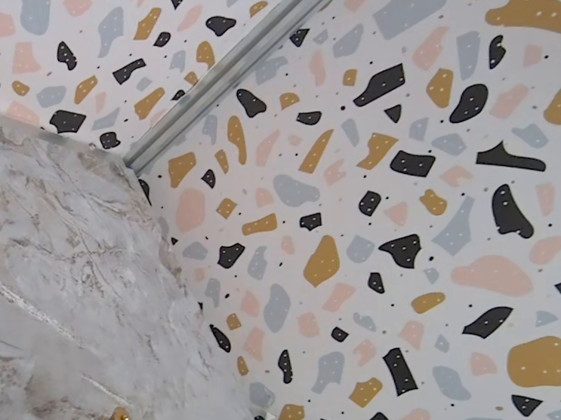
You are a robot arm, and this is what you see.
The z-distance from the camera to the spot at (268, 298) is 75.5 cm.
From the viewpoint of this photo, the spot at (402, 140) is 73.4 cm away.
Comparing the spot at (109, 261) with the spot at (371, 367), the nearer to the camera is the spot at (109, 261).
